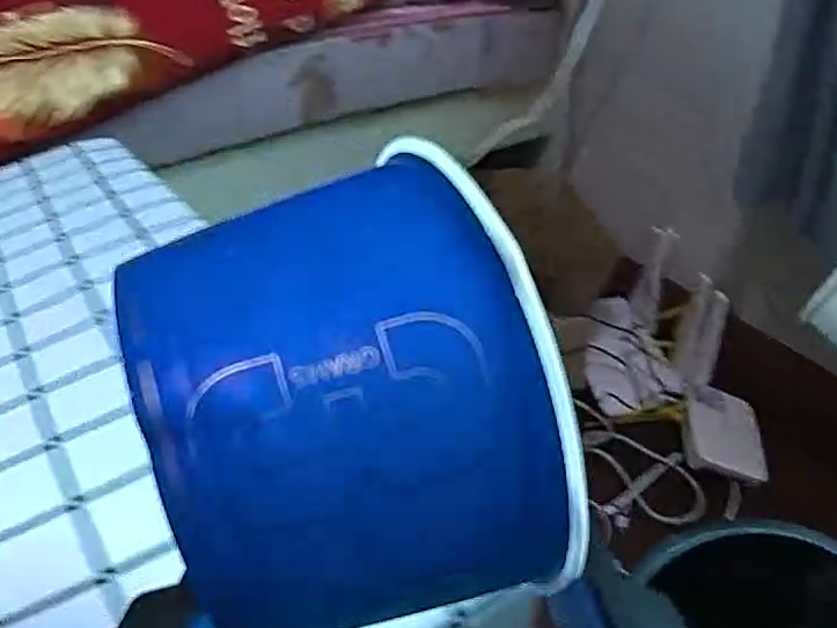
the wide blue paper cup at pixel x=344, y=366, width
In m, please.
About 0.052 metres.
Compute the depth of the wide blue paper cup at pixel x=344, y=366 in camera coordinates. In m, please.
About 0.084 metres.
